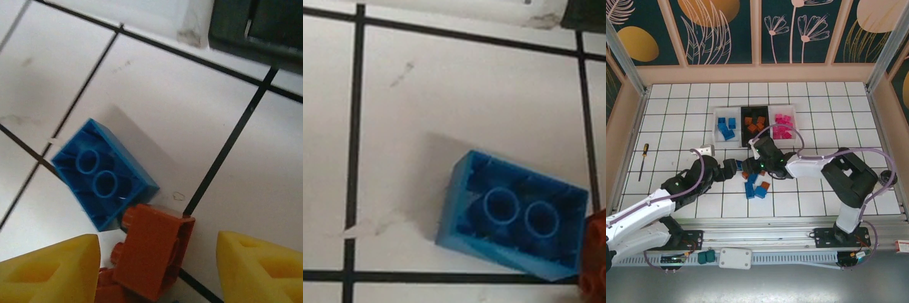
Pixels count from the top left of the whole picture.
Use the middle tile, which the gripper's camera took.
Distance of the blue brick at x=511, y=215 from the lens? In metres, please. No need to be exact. It's 0.21 m away.
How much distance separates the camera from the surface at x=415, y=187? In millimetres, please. I'd estimate 226 mm.
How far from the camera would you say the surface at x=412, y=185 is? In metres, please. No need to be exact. Maybe 0.23 m.
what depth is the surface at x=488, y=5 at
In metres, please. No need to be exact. The surface at x=488, y=5 sits about 0.23 m away.
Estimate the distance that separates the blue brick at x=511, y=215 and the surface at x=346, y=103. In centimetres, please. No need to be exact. Roughly 7 cm in a straight line.
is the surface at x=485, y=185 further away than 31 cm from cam no
